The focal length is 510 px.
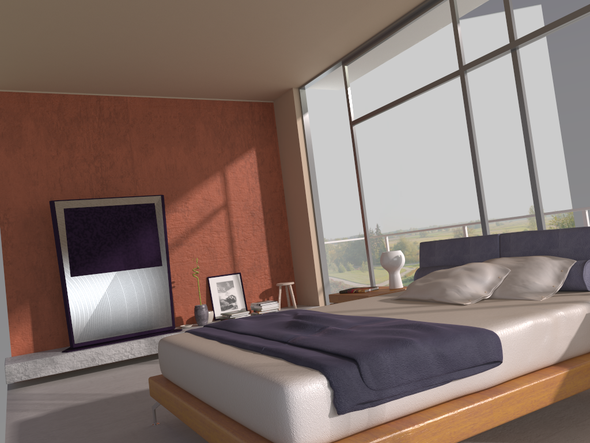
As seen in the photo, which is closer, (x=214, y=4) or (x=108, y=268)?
(x=214, y=4)

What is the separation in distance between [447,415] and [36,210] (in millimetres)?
5102

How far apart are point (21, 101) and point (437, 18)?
4.58 meters

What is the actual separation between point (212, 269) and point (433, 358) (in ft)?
15.7

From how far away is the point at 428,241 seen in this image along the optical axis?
172 inches

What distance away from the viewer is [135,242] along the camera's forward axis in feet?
18.7

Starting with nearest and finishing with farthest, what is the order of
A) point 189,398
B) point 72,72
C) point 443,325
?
point 443,325
point 189,398
point 72,72

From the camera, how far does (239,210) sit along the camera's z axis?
683 cm

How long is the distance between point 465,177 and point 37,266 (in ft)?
65.8

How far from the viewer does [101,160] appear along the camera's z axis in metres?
6.05

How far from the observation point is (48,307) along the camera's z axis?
5606mm

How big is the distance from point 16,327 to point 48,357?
695 millimetres

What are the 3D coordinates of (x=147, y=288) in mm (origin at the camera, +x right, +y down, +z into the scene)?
(-1642, 742, 5699)

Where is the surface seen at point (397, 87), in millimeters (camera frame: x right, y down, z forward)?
(4685, -6103, 23277)

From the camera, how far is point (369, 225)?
76.5 feet

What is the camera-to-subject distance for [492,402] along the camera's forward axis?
7.03 feet

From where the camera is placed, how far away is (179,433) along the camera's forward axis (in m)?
3.11

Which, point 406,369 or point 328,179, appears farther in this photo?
point 328,179

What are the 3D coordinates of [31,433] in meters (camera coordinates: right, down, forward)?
(-1.80, 1.44, 3.49)

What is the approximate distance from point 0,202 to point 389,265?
4.16 metres

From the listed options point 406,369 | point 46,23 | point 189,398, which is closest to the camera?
point 406,369

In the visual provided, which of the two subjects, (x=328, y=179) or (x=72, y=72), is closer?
(x=72, y=72)

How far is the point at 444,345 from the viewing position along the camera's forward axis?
6.87ft
